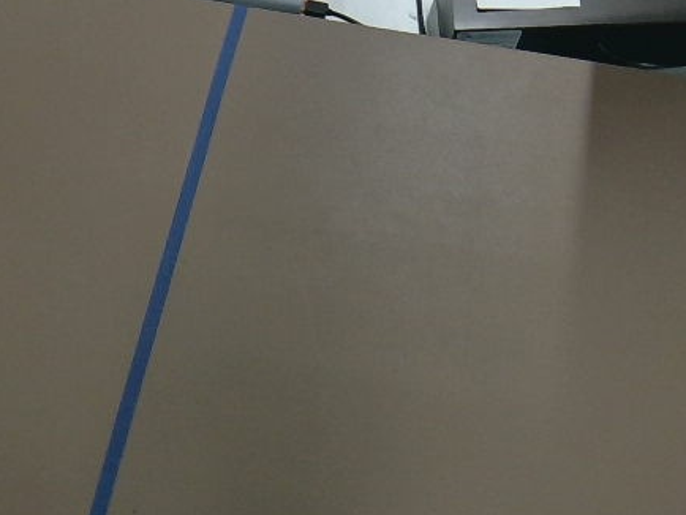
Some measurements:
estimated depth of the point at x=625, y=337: 45.4cm
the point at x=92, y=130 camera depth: 49.4cm
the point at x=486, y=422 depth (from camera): 44.1cm
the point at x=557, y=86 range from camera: 50.0cm
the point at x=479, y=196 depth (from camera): 48.0cm
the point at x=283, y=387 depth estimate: 44.7cm
